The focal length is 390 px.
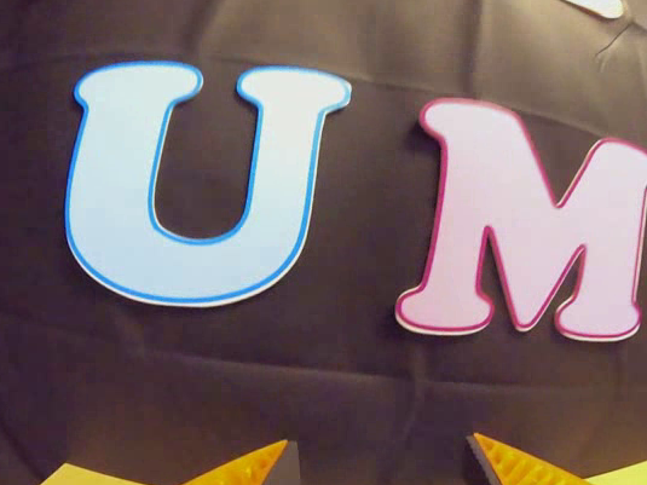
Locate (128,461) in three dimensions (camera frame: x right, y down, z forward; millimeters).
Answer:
(-294, 336, 417)

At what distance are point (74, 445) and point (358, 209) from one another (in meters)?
0.557

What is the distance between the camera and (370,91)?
0.446 m

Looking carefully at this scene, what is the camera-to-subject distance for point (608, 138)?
0.464 meters

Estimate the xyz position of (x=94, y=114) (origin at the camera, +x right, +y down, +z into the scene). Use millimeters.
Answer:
(-295, -191, 406)

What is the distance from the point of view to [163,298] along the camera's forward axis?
0.414 m

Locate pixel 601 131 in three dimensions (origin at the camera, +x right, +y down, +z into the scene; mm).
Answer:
(420, -215, 467)

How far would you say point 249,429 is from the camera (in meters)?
0.427

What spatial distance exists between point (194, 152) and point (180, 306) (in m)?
0.199

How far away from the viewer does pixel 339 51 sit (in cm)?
44.6

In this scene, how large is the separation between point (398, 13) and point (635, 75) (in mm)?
472

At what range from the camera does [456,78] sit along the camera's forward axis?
1.489 feet

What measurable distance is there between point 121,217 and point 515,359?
542 millimetres

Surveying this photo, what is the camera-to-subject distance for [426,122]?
0.443 meters

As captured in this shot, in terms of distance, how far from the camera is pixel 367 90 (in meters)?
0.446

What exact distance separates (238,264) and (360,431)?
0.924 feet

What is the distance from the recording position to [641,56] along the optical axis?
494 millimetres

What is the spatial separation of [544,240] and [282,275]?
13.25 inches
